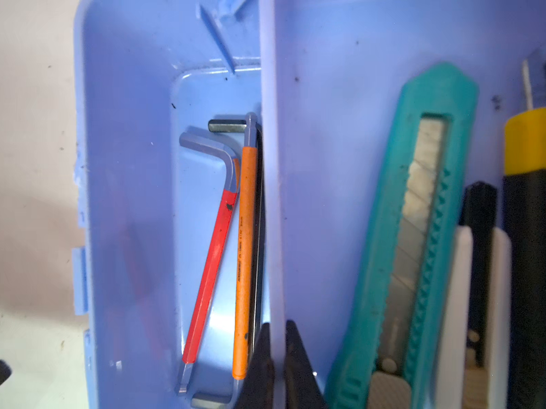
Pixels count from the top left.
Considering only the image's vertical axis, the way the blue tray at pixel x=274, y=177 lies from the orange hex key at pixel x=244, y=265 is up.
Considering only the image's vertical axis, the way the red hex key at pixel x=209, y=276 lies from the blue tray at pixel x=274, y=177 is down.
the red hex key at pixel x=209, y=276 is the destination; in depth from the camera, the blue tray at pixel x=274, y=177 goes farther
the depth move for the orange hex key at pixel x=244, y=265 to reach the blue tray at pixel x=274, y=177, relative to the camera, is closer
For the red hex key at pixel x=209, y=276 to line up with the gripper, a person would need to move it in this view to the right.
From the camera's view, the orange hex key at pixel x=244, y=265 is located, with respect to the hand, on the left.
